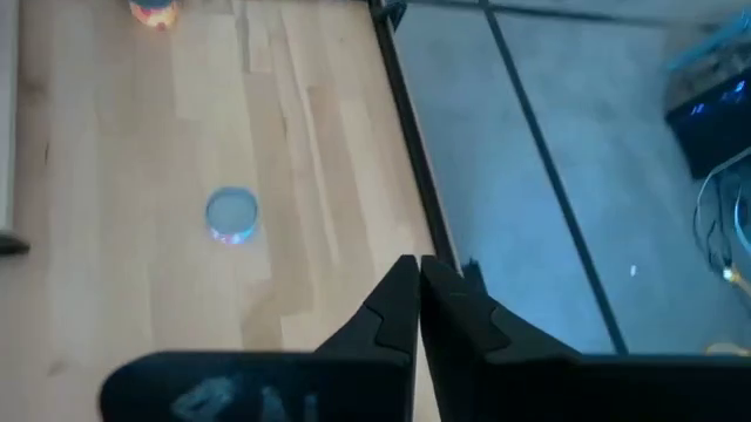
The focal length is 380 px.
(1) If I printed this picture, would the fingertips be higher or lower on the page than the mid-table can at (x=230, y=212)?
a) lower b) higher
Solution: a
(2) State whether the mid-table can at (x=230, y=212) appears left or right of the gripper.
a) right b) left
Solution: b
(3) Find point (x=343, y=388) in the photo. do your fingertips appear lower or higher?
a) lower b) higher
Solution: b
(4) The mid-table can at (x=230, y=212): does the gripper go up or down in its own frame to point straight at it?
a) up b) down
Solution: b
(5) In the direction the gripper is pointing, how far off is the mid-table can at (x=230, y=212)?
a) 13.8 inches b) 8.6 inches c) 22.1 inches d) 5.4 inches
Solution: a
